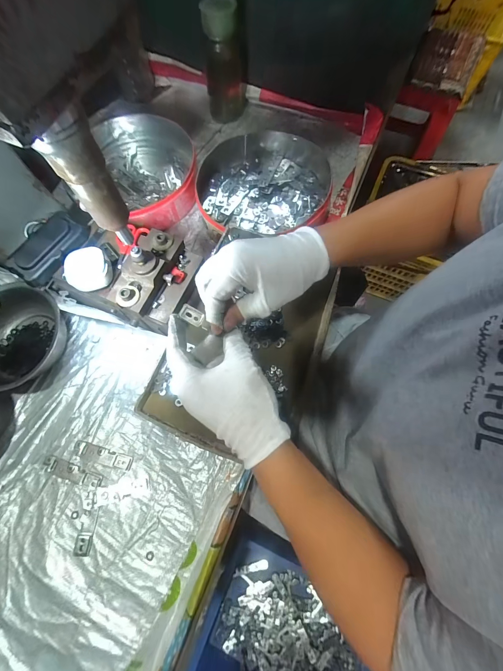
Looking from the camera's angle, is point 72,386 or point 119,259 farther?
point 72,386

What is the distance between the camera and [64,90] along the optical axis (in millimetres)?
139

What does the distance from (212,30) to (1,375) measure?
68.4 cm

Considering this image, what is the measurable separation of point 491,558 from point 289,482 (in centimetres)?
12.9

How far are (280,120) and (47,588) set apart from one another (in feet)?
3.005

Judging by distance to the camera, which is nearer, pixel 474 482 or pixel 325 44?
pixel 474 482

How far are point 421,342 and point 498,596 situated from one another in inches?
6.75

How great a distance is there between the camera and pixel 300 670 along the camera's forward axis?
0.800 m

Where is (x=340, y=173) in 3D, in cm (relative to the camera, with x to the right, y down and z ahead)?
(18.3, -33.9, 58.5)

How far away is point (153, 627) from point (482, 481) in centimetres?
39.6

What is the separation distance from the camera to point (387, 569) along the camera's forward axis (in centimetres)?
23.7

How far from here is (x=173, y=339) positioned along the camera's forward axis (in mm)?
275

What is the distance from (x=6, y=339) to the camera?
0.454 m

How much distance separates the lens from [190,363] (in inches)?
10.20

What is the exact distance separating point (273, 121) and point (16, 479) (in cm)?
82.9

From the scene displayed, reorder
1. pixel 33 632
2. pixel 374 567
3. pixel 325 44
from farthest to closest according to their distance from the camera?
pixel 325 44 → pixel 33 632 → pixel 374 567

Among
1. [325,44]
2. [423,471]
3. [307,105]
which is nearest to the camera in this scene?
[423,471]

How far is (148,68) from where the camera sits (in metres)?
0.612

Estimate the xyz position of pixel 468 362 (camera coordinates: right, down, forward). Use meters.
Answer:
(0.159, 0.020, 0.215)

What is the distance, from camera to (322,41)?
19.90 inches

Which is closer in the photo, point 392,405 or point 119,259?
point 392,405

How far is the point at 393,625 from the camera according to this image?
225 millimetres

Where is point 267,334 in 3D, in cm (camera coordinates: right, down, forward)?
(2.0, -0.2, 38.6)
